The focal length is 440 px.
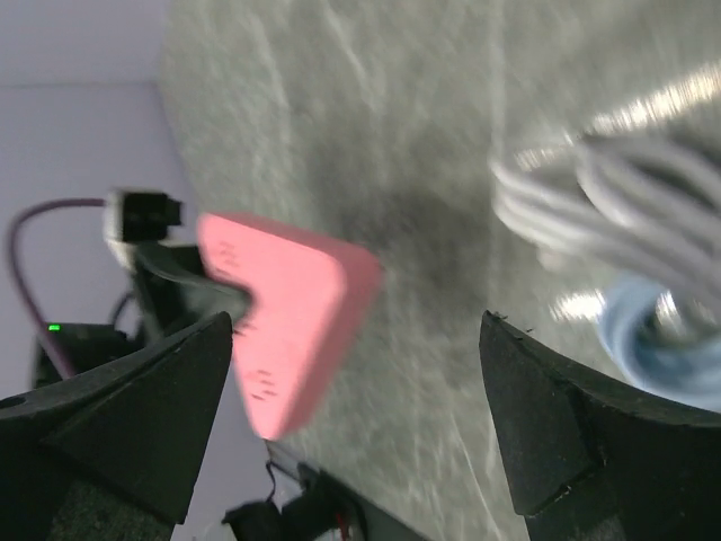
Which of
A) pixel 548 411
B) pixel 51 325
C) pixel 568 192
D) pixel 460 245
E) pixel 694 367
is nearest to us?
pixel 548 411

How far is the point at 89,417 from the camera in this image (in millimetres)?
76

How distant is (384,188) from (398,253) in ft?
0.160

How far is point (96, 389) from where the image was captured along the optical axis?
0.084 metres

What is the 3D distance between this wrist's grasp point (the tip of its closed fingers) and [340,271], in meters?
0.071

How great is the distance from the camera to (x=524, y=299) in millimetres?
246

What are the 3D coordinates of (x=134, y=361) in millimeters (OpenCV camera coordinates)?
(-53, 21, 100)

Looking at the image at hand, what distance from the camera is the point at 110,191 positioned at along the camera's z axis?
0.794 m

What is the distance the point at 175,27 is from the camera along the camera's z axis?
637mm

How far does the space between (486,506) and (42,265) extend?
2.535ft

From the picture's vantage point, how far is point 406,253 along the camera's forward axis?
32.5cm

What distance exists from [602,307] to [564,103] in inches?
3.76

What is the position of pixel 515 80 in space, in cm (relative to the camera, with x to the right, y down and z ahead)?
(7.1, -9.1, 21.2)

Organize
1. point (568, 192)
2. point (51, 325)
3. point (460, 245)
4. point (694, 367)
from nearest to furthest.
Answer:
point (568, 192) < point (694, 367) < point (460, 245) < point (51, 325)

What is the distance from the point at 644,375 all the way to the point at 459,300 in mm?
128

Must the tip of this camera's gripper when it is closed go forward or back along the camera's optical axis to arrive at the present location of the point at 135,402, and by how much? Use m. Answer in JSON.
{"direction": "back", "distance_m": 0.059}

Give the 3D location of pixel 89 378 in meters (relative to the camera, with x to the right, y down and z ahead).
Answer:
(-0.058, 0.023, 0.091)

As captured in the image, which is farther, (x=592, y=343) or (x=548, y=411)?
(x=592, y=343)

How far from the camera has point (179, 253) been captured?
13.57 inches

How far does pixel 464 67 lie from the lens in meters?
0.234

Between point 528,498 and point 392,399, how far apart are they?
31.2 cm

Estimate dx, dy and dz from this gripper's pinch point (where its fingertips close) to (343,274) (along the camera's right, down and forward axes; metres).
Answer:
(-0.007, -0.016, 0.068)

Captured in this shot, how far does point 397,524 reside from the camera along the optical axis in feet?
1.559

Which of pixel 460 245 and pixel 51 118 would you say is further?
pixel 51 118

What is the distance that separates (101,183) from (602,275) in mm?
843

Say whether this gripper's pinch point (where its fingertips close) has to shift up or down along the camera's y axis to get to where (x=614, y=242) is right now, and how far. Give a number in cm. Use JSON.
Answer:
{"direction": "up", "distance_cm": 2.7}
